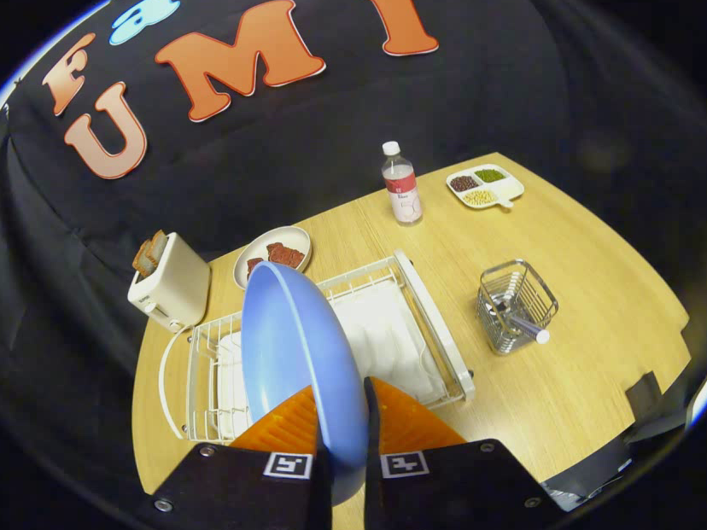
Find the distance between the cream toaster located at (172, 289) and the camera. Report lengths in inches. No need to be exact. The cream toaster located at (172, 289) sits about 18 in away.
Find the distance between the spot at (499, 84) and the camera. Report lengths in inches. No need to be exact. The spot at (499, 84) sits about 21 in away.
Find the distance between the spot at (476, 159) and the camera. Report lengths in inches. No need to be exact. The spot at (476, 159) sits about 27 in away.
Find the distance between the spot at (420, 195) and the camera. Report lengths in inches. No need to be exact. The spot at (420, 195) sits about 25 in away.
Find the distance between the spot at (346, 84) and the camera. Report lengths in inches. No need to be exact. The spot at (346, 84) sits about 21 in away.
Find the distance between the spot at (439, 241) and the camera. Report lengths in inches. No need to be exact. The spot at (439, 241) sits about 20 in away.
